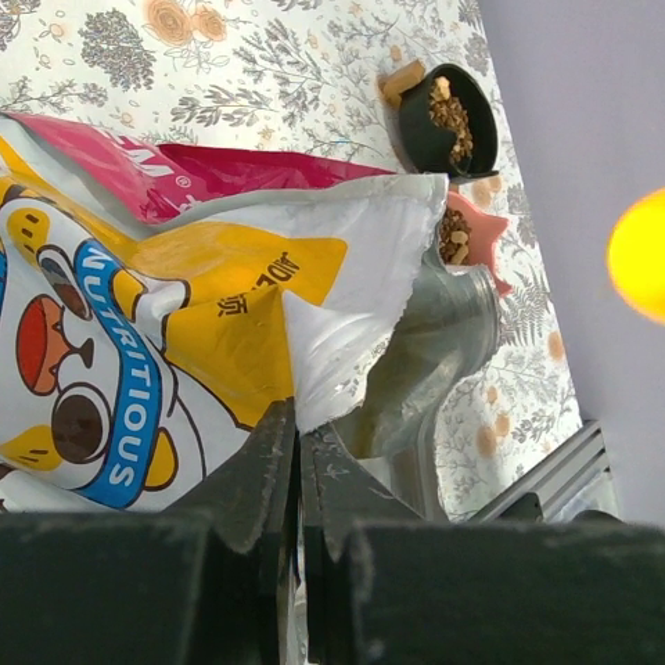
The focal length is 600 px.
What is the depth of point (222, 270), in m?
0.155
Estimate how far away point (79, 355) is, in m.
0.172
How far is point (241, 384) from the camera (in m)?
0.150
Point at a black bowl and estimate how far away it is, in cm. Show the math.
Pixel: (426, 139)
Edge pixels: (448, 64), (448, 173)
Apparent size = 173 - 64 = 109 px
Physical size ~ 12.2 cm
Distance from the camera = focal length * physical size / apparent size = 600 * 12.2 / 109 = 67.2 cm
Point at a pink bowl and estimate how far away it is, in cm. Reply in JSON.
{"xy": [486, 225], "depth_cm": 63.4}
